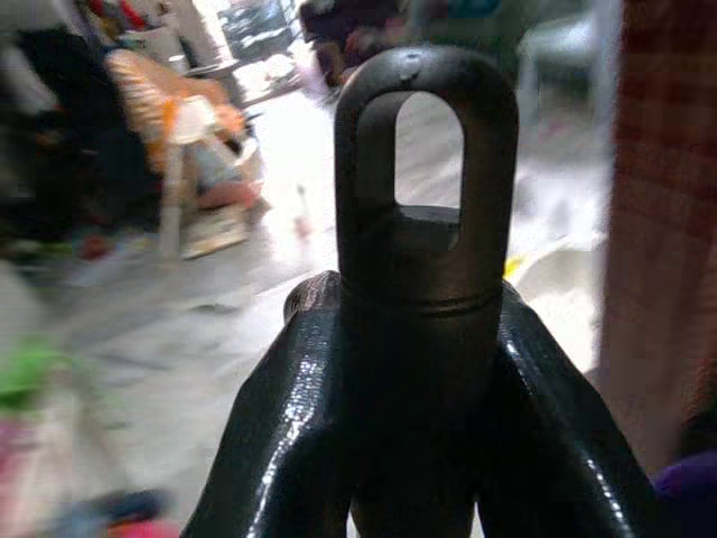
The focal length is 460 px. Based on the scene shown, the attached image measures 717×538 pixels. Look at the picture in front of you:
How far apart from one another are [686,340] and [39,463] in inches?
39.34

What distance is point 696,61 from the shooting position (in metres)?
0.438

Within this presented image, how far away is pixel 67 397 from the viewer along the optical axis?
2.919 ft

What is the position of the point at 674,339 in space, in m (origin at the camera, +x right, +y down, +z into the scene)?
(0.421, 0.101, 0.596)

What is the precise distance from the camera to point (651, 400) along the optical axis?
68.4 centimetres

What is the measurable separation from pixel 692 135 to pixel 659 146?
41 millimetres

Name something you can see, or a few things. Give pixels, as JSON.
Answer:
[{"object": "broom handle", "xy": [426, 214]}]

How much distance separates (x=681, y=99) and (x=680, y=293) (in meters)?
0.236

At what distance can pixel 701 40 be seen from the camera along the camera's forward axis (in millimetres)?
427

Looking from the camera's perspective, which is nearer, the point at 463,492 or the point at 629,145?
the point at 463,492

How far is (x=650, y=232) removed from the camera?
0.566m

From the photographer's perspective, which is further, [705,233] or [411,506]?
[705,233]

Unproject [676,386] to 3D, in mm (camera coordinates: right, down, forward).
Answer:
(444, 172, 626)

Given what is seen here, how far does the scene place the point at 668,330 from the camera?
60.1cm

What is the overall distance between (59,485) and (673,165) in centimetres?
102.1

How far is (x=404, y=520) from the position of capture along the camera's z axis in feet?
0.237

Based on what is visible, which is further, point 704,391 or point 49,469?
point 49,469

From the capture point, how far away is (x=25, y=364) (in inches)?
32.84
